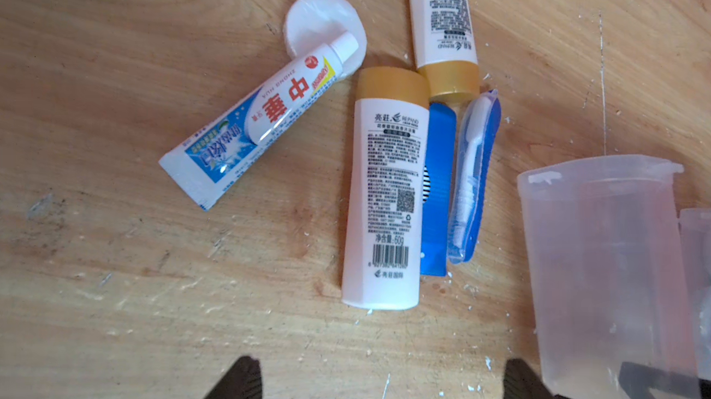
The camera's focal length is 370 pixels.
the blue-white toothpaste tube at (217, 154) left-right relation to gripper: left
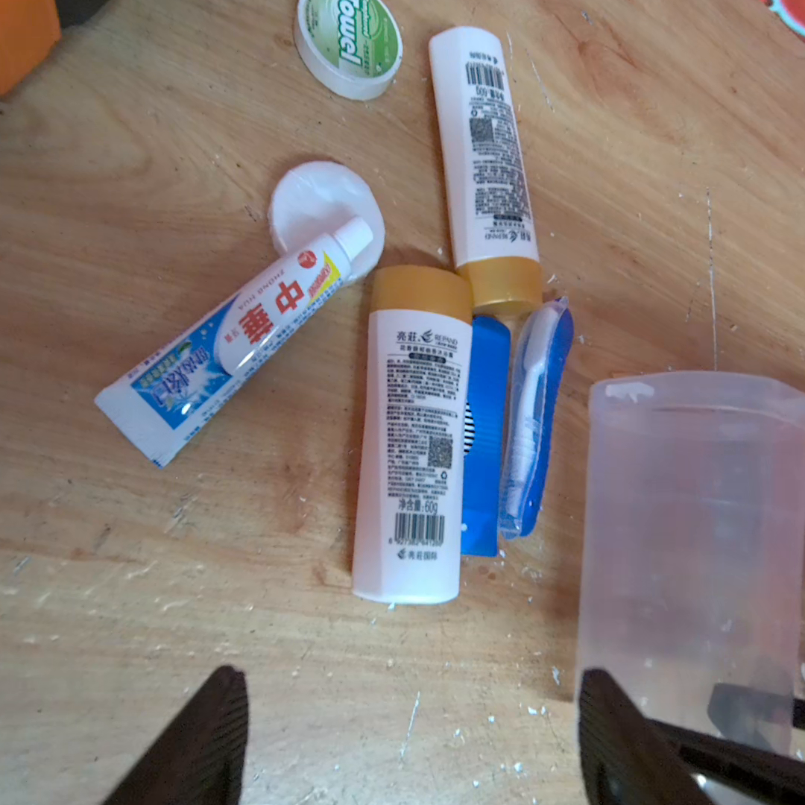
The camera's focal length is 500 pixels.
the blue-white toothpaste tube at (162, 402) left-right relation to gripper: left
